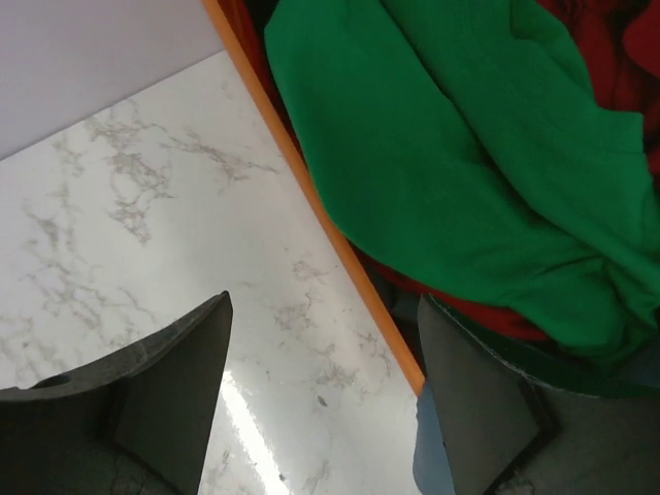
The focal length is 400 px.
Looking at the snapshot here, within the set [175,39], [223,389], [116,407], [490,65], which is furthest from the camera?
[223,389]

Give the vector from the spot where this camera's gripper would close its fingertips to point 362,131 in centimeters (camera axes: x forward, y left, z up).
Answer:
(3.4, -1.8, 7.4)

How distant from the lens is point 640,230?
0.199 metres

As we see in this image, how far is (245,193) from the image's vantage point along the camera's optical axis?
38.4cm

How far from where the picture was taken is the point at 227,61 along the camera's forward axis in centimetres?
38.9

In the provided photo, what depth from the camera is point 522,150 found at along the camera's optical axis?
0.584 ft

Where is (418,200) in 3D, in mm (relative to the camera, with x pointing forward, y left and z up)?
(191, -43, 23)

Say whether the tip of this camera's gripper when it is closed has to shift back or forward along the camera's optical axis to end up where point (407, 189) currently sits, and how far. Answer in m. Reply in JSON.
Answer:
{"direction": "forward", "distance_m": 0.041}

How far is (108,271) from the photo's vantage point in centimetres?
38.5

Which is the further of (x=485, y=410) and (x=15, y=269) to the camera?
(x=15, y=269)

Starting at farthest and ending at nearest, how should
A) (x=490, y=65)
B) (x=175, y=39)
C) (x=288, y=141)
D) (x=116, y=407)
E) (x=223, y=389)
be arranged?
1. (x=223, y=389)
2. (x=175, y=39)
3. (x=288, y=141)
4. (x=490, y=65)
5. (x=116, y=407)

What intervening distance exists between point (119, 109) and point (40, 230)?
14.0 cm

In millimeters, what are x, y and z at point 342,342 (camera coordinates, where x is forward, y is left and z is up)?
(376, -14, -88)

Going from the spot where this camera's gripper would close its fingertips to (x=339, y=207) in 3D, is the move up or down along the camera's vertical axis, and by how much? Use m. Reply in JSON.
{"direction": "up", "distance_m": 0.040}

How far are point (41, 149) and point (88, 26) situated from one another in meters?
0.159

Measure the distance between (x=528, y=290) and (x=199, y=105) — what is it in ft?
1.087

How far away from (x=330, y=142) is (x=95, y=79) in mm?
277

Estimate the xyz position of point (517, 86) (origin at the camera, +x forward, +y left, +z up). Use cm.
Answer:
(17.0, -8.1, 6.9)

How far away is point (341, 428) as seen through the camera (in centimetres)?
37.2

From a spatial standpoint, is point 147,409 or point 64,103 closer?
point 147,409

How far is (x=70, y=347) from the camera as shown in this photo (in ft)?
1.257

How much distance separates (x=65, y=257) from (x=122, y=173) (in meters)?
0.098

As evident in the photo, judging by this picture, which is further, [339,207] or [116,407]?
[339,207]

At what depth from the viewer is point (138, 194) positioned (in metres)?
0.387

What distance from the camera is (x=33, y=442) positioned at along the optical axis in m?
0.053

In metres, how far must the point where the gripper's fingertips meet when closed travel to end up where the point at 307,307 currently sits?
0.232

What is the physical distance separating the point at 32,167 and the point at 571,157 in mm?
454
